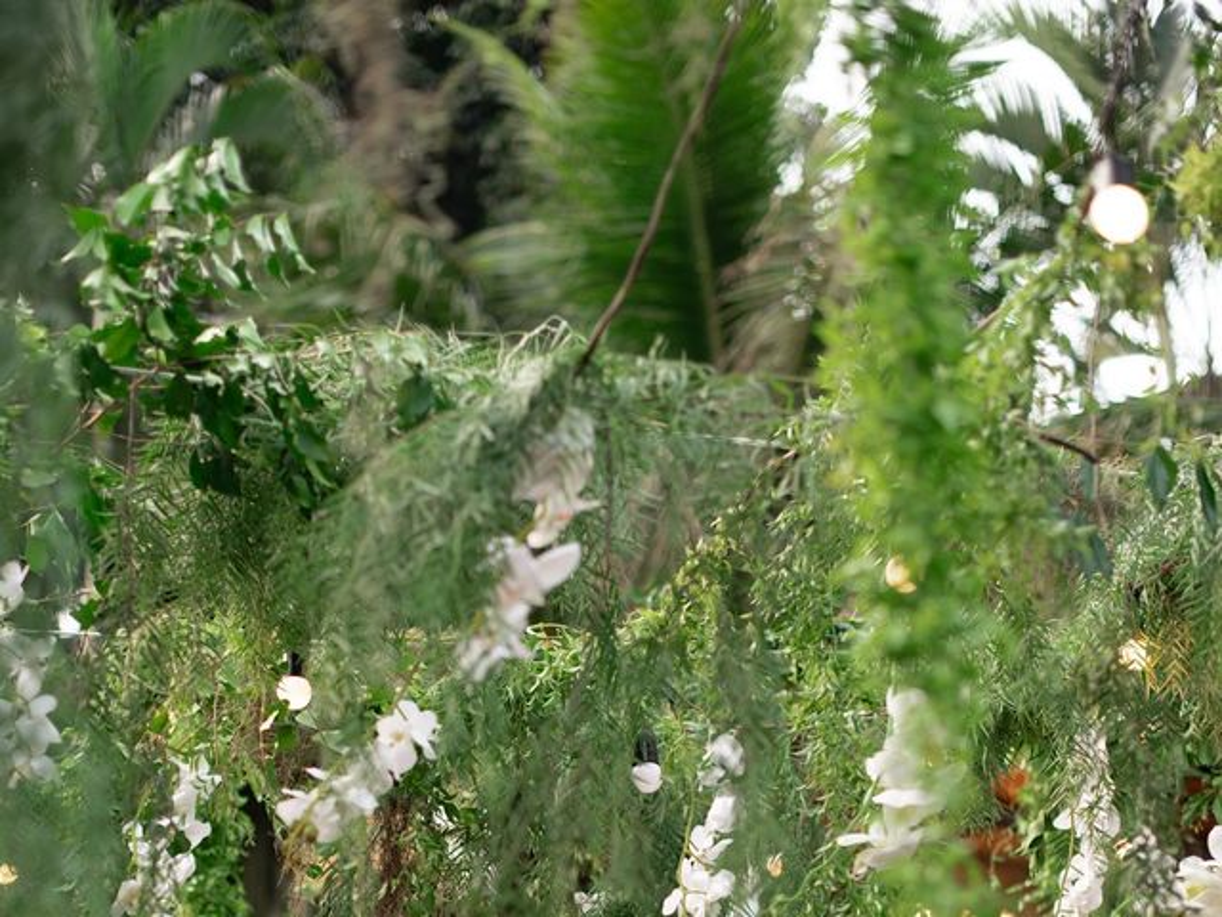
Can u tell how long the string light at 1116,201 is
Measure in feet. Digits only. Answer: 0.3
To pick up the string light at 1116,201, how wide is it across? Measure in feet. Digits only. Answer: 0.2
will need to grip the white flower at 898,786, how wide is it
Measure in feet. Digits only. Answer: 0.3
